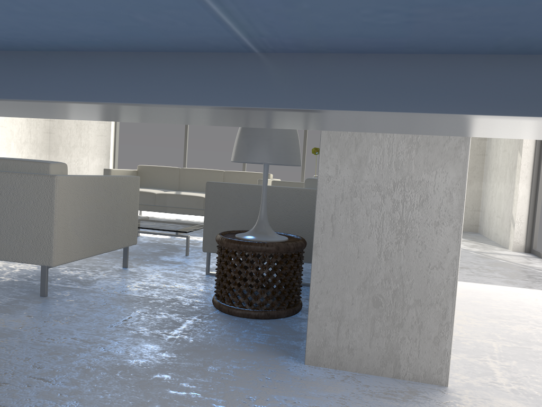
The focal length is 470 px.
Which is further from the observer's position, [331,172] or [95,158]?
[95,158]

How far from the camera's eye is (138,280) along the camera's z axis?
2.72m

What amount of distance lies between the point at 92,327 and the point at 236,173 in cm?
376

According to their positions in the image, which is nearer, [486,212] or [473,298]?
[473,298]

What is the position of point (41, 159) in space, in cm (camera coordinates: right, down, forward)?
(-391, -75, 801)

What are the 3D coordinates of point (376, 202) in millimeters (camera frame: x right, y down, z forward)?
(357, -3, 1586)

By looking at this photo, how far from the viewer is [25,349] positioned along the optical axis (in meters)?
1.65

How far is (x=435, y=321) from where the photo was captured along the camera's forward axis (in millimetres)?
1563

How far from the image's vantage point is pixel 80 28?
275 millimetres

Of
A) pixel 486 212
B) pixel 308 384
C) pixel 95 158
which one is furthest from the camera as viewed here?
pixel 95 158

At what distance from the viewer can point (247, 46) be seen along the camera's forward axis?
11.5 inches

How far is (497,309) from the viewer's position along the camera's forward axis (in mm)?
2582

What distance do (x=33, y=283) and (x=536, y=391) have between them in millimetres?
2373

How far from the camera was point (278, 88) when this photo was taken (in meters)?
0.30

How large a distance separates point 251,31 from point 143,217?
13.6 ft

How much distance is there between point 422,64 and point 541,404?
159 cm

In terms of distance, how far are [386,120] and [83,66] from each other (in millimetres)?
218

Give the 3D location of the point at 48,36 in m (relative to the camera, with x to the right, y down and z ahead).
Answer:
(-0.14, -0.11, 0.30)

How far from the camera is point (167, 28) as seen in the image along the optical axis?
27 centimetres

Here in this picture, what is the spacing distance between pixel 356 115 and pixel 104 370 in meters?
1.48

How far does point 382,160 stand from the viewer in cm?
157

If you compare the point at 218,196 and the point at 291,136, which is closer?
the point at 291,136

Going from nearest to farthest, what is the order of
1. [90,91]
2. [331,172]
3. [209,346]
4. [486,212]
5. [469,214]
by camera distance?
[90,91] < [331,172] < [209,346] < [486,212] < [469,214]
